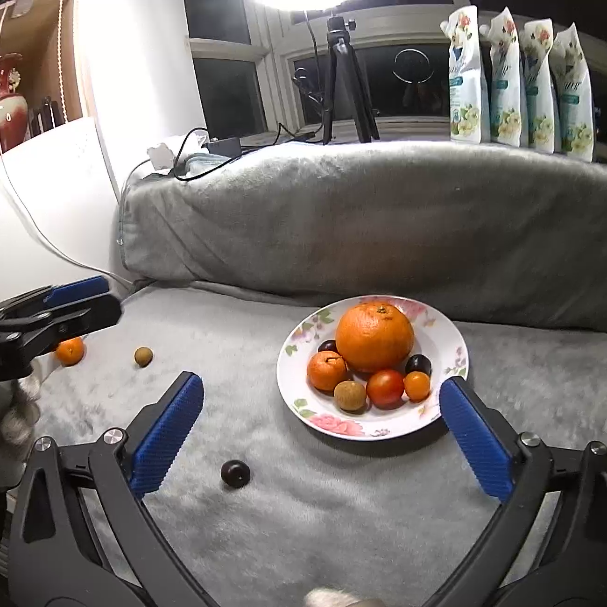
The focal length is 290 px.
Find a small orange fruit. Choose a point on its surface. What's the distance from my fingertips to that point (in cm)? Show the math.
Where the fingertips would meet: at (321, 374), depth ≈ 12.9 cm
Small orange fruit: at (326, 367), depth ≈ 25.1 cm
Ahead = object depth - fingertip depth = 25.1 - 12.9 = 12.2 cm
Right of the fingertips ≈ 0.5 cm
Down from the fingertips ≈ 2.9 cm
Distance = sqrt(ahead^2 + right^2 + down^2) = sqrt(12.2^2 + 0.5^2 + 2.9^2) = 12.5 cm
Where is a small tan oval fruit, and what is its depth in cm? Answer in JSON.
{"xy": [142, 357], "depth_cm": 33.1}
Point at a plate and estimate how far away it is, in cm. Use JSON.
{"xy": [440, 342], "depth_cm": 26.7}
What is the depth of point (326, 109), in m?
0.354
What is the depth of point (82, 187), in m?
0.380
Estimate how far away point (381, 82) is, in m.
0.811
